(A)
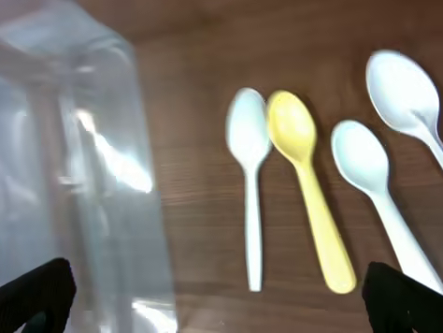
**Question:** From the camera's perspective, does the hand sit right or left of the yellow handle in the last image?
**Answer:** left

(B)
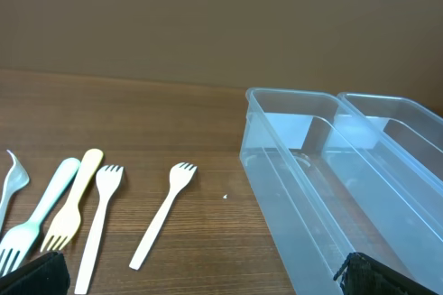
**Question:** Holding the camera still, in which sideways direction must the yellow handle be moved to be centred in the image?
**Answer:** right

